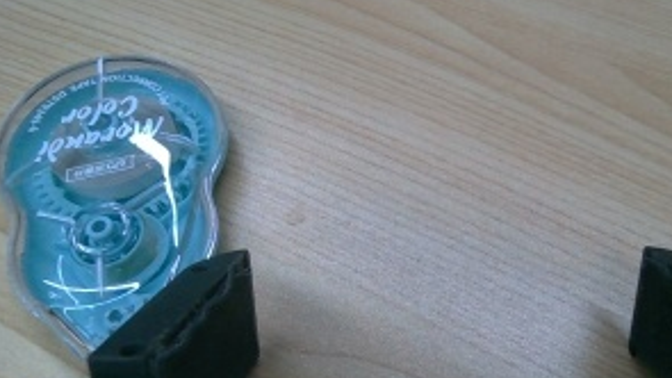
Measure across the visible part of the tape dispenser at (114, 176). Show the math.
Actual size ≈ 5.6 cm
Edge pixels: (9, 262), (211, 99)
Apparent size = sqrt((211 - 9)^2 + (262 - 99)^2) = 260 px
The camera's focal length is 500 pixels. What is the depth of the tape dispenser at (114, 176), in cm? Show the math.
Distance = focal length * actual size / apparent size = 500 * 5.6 / 260 = 10.8 cm
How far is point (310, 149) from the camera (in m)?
0.128
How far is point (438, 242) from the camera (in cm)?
11.5
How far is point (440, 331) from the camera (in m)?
0.105
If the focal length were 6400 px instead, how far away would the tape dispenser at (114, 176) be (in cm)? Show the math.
Distance = focal length * actual size / apparent size = 6400 * 5.6 / 260 = 137.8 cm
